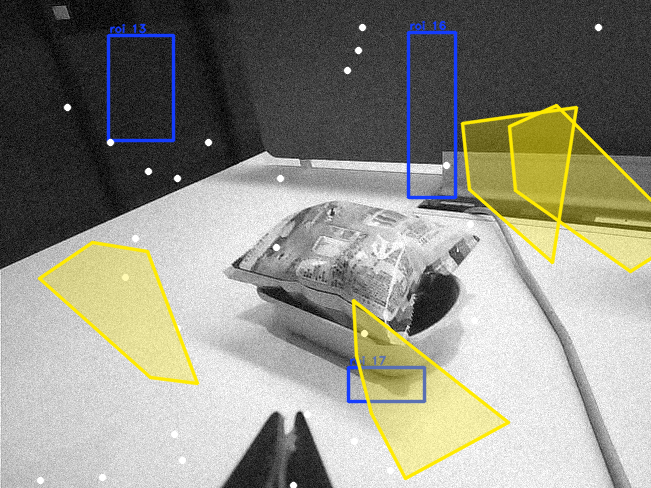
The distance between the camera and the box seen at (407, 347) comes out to 33.1 centimeters.
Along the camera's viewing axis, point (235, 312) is 49.1 centimeters out.
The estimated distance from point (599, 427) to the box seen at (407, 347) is 12.8 centimeters.
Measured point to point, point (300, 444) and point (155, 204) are 87.2 centimeters apart.
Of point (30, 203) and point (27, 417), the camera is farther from point (30, 203).
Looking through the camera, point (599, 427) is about 29.2 centimeters away.
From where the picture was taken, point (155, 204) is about 88.5 centimeters away.
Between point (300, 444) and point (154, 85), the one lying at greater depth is point (154, 85).
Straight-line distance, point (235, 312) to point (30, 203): 253.4 centimeters.
